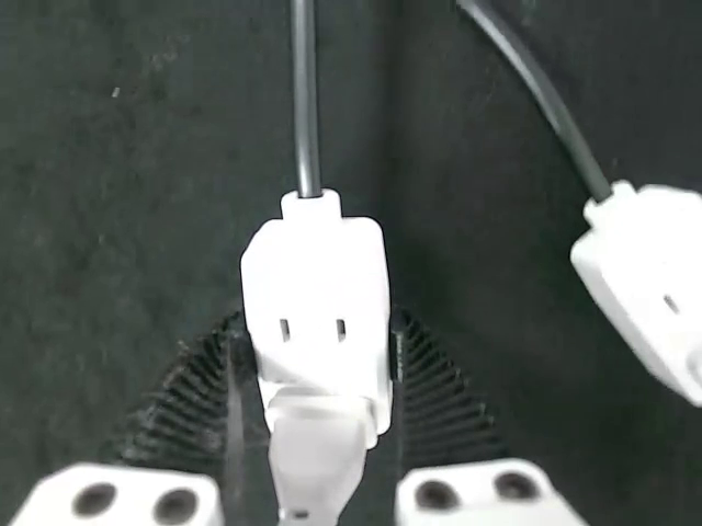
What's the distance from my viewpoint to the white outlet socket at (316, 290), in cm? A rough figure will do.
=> 11 cm
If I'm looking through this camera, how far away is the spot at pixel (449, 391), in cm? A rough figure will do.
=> 10 cm
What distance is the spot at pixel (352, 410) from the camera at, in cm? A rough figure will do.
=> 11 cm
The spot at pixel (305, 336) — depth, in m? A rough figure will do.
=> 0.11 m
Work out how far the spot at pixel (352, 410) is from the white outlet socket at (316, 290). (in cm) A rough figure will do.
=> 3 cm
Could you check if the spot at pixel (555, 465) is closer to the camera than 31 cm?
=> Yes
